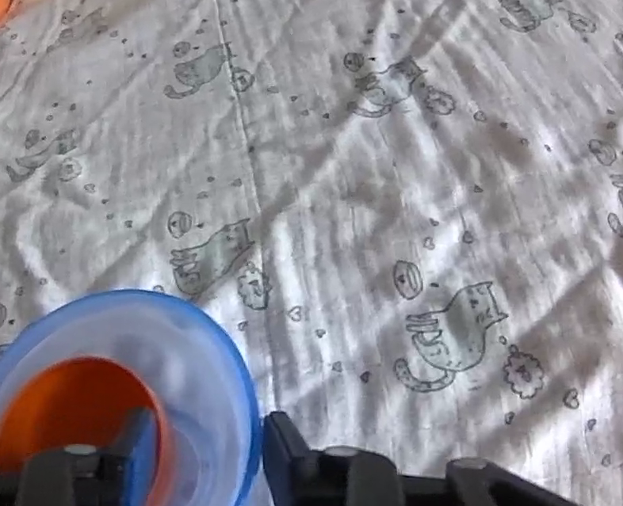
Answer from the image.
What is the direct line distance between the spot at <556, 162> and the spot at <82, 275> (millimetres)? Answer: Around 214 mm.
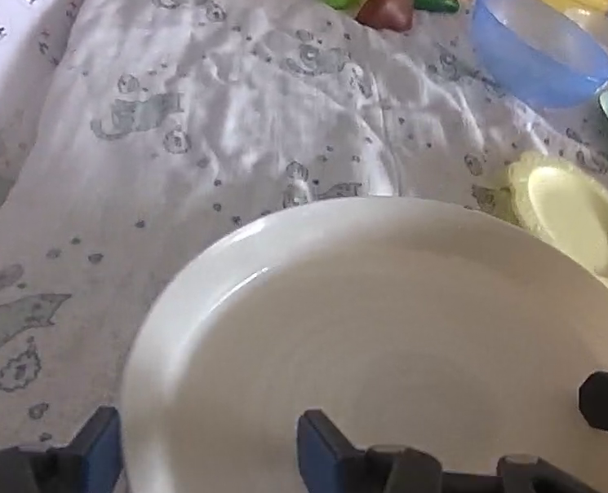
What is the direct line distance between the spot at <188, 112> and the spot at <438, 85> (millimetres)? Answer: Around 161 mm.
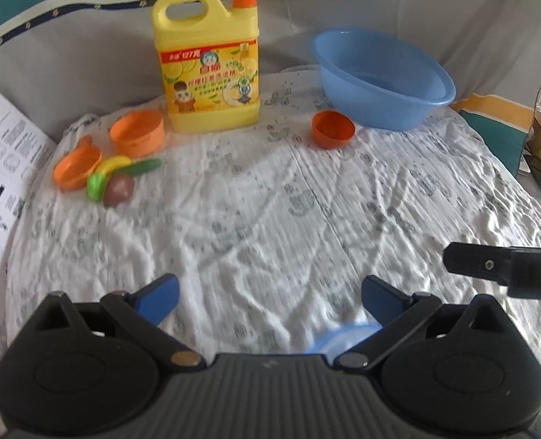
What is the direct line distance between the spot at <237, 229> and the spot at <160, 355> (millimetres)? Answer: Around 263 mm.
